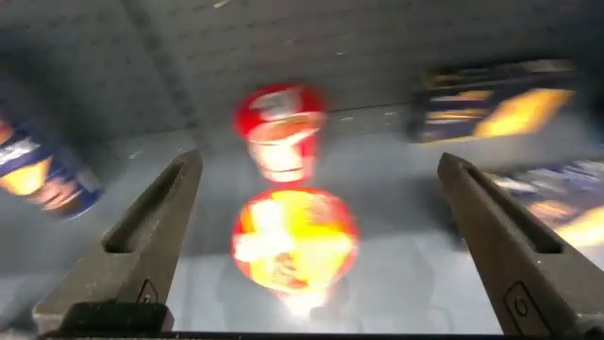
1. Could a parallel gripper set to 2.7 inches close around the can @ x=279, y=119?
no
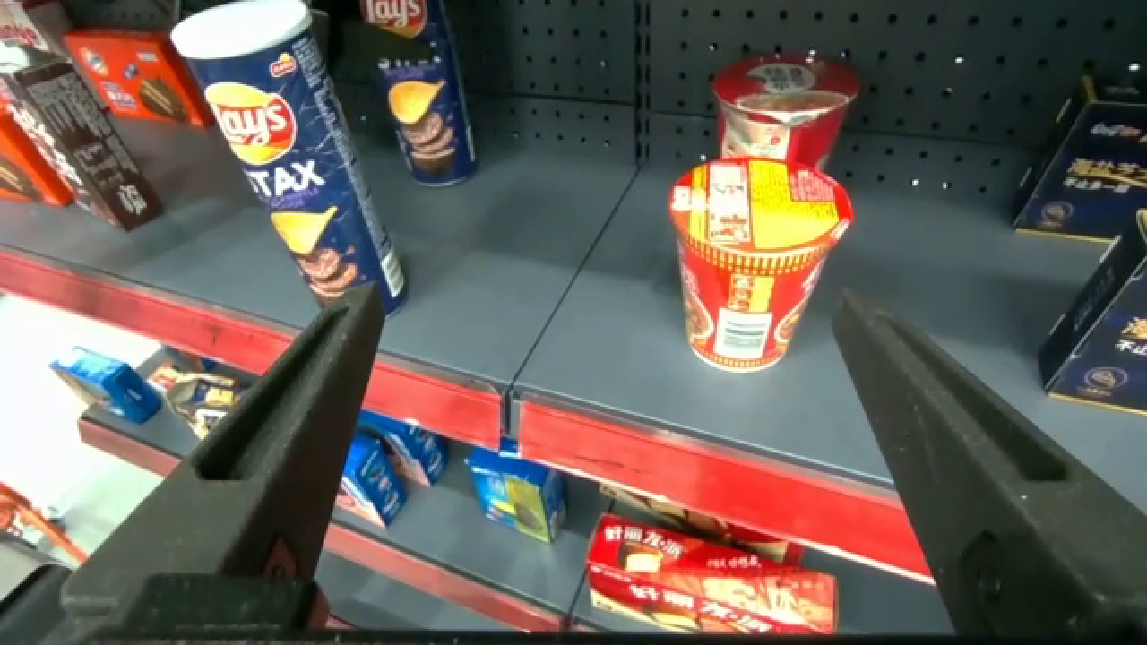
2. Could a parallel gripper set to 2 inches close around the red noodle cup @ x=758, y=208?
no
